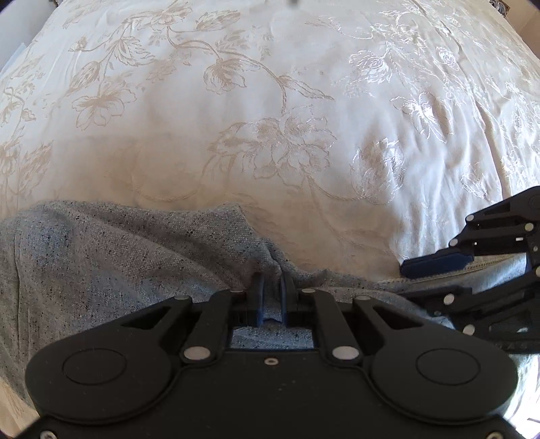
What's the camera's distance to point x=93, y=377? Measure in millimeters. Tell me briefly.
Approximately 41 mm.
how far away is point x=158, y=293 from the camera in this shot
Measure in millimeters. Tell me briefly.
Looks like 134 mm.
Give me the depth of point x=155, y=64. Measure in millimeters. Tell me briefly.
197 mm.
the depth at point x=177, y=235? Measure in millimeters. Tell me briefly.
Estimated at 138 mm.
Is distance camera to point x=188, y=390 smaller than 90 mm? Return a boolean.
True
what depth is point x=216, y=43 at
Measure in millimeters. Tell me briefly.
Somewhere near 208 mm.
